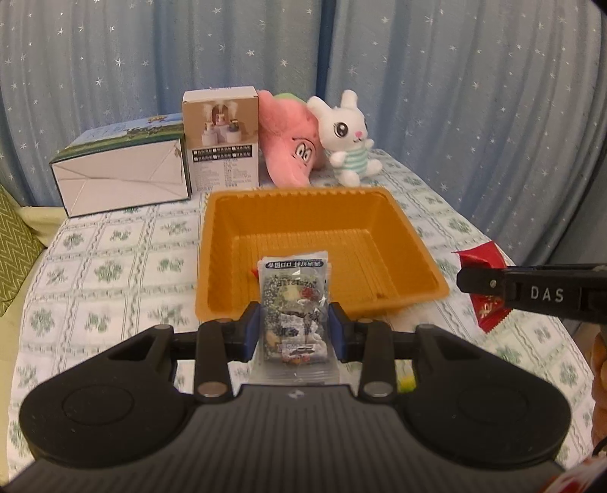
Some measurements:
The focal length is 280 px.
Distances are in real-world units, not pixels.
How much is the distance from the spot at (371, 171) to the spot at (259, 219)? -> 284 millimeters
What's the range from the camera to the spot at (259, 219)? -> 408 millimeters
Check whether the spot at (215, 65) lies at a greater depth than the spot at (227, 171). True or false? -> True
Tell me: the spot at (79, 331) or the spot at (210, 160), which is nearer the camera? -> The spot at (79, 331)
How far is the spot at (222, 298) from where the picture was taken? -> 301 millimeters
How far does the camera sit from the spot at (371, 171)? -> 562 millimeters
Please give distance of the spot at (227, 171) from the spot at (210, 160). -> 40 millimeters
